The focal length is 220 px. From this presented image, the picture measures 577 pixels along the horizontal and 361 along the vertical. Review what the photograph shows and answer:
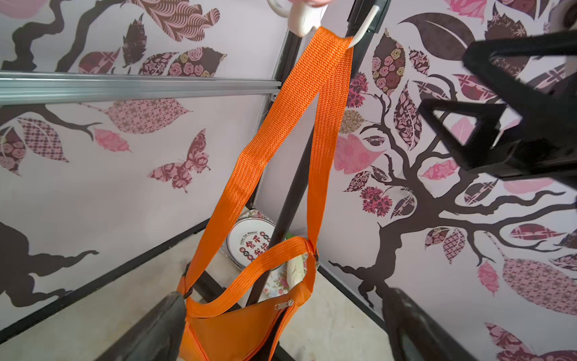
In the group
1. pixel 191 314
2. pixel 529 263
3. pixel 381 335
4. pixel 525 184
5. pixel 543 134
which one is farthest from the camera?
pixel 381 335

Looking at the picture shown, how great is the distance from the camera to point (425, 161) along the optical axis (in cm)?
56.3

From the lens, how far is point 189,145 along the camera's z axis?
574 mm

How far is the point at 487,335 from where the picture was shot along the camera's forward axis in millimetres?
596

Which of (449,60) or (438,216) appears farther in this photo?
(438,216)

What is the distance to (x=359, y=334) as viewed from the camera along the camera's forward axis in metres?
0.63

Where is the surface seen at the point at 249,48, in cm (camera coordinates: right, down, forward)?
(-10.0, -30.8, 55.4)

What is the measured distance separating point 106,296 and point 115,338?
3.52 inches

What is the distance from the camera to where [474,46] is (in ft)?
0.50

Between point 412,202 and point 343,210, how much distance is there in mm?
198

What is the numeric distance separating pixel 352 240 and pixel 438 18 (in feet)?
1.88

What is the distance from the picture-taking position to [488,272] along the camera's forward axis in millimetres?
557

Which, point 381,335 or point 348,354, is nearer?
point 348,354

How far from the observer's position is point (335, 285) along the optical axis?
78.5 cm

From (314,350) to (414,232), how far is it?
387 mm

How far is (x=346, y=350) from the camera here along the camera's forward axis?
1.914ft

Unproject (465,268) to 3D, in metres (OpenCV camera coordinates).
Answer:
(0.442, 0.208, 0.581)

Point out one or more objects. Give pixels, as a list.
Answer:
- bag (235, 333)
